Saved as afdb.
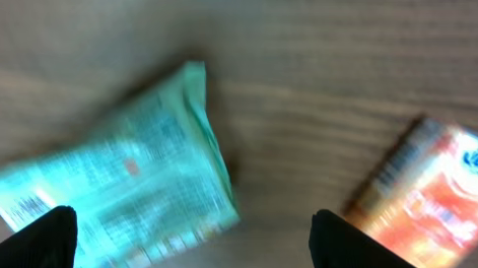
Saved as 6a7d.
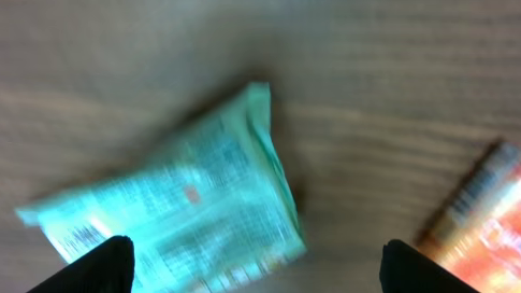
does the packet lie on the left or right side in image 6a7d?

right

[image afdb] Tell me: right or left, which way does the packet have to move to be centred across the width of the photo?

left

